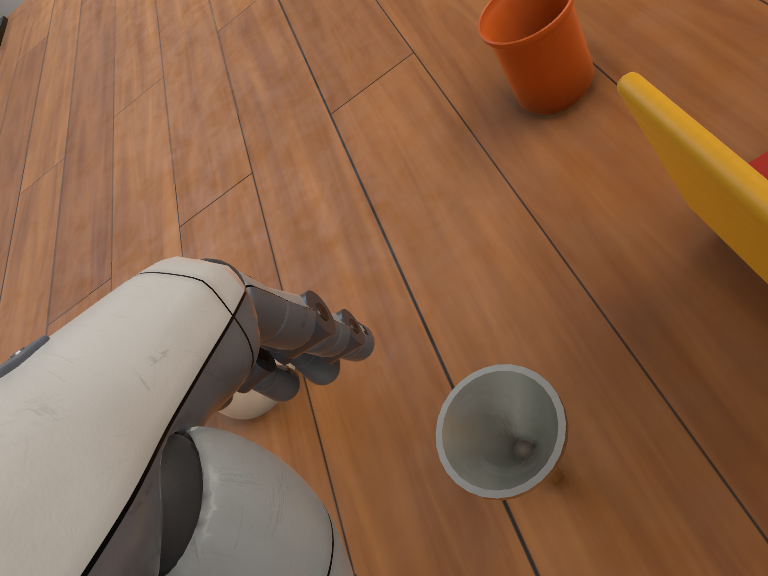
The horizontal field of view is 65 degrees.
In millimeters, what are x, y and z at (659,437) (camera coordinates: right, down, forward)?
(180, 98, 393)

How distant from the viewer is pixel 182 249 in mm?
797

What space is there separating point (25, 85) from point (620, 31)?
1545 mm

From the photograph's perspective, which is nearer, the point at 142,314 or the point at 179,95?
the point at 142,314

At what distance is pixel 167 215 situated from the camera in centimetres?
86.1

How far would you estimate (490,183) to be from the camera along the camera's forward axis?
57.6 centimetres

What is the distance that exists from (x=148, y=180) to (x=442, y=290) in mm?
608

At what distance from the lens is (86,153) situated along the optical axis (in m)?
1.128

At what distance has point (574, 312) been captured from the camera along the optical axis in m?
0.467

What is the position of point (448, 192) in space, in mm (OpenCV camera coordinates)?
(64, -95, 599)

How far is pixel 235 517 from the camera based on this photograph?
0.092m

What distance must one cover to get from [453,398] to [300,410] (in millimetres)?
239

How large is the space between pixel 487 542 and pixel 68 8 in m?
1.904

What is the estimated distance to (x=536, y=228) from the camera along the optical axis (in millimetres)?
523

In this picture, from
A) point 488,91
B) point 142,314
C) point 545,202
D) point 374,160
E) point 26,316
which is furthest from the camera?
point 26,316

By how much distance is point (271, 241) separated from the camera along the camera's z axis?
2.319 ft

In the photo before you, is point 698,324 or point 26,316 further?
point 26,316

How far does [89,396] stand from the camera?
0.086 metres

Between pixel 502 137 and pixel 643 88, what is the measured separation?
1.009 ft

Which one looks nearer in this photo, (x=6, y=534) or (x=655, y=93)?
(x=6, y=534)

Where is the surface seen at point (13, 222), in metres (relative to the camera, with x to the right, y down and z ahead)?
(-0.706, -0.125, 1.147)

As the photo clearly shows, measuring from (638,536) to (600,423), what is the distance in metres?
0.075

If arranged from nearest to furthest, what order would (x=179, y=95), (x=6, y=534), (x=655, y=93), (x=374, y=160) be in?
(x=6, y=534)
(x=655, y=93)
(x=374, y=160)
(x=179, y=95)
